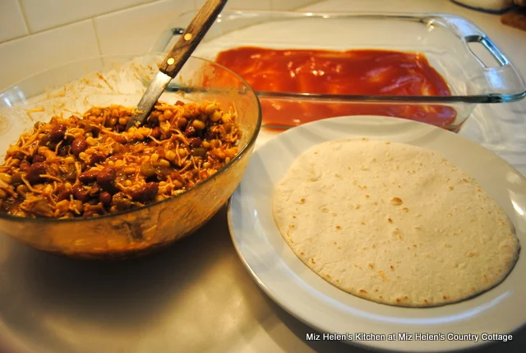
| closest between pixel (373,150) and the baking dish handle seen at (488,48) | pixel (373,150) |
| the flour tortilla seen at (394,223) observed depth (mm) | 399 |
| closer to camera (pixel (279,195) vs pixel (383,53)) | pixel (279,195) |
| estimated depth of pixel (279,189) (mm) | 424 |
| measured distance pixel (383,53) to the flour tortilla seen at (394,223) (mm) | 283 |
